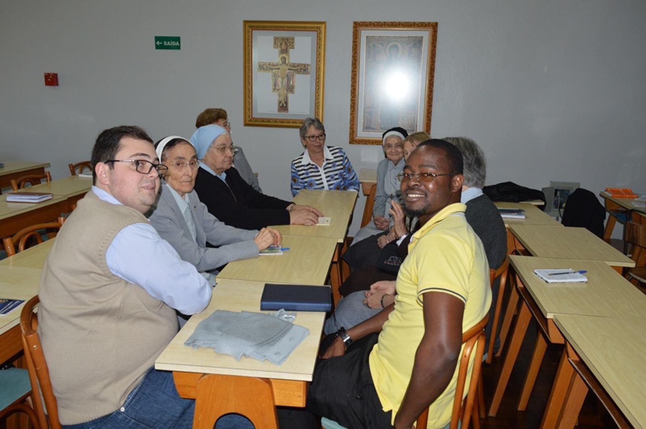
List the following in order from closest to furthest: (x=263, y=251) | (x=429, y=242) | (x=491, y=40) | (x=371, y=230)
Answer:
(x=429, y=242), (x=263, y=251), (x=371, y=230), (x=491, y=40)

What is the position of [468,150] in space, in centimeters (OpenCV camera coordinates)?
(69, -30, 228)

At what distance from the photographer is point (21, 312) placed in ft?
5.06

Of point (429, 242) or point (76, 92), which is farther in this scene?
point (76, 92)

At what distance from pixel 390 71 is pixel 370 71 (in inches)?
8.6

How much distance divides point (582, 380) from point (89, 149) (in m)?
5.70

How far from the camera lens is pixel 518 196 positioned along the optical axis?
418cm

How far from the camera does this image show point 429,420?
1546mm

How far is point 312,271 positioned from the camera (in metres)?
2.17

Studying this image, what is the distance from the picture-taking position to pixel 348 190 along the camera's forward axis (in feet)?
14.4

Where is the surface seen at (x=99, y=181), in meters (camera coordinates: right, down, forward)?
(-0.72, -0.11, 1.55)

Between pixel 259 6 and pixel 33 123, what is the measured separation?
10.1 ft

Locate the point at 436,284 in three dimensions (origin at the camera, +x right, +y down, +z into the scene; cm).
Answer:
(31, 19, 131)

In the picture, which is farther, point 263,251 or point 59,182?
point 59,182

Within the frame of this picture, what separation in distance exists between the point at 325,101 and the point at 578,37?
268 centimetres

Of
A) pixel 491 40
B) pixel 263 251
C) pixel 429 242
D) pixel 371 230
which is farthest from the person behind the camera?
pixel 491 40

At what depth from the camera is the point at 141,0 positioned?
5340 mm

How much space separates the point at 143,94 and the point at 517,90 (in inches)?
165

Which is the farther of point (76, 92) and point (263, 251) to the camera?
point (76, 92)

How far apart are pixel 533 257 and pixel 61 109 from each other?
5475 millimetres

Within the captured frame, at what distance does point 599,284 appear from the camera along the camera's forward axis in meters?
2.22

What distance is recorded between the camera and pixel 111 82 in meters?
5.58

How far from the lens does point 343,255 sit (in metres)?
3.41
